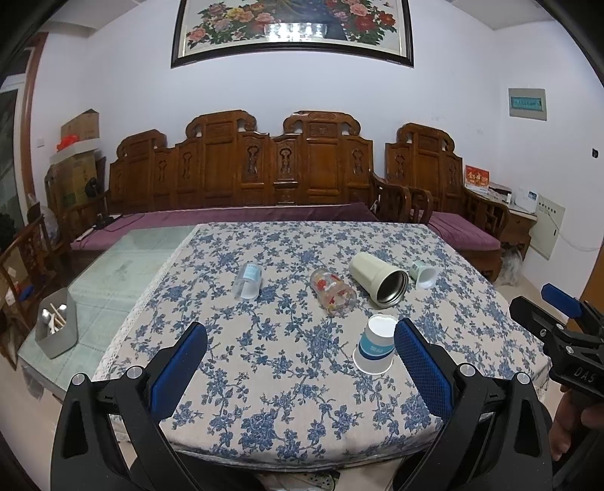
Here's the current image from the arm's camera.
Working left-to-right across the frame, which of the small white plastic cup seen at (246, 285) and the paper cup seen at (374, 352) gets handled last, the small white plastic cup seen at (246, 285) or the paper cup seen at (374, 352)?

the paper cup

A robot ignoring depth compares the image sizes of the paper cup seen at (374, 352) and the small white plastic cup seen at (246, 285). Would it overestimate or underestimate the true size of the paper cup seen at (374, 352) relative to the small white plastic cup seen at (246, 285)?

overestimate

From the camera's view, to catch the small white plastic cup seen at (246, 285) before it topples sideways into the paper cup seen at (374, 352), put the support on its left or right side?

right

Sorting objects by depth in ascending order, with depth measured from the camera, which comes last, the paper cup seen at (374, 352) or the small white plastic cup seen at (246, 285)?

the small white plastic cup

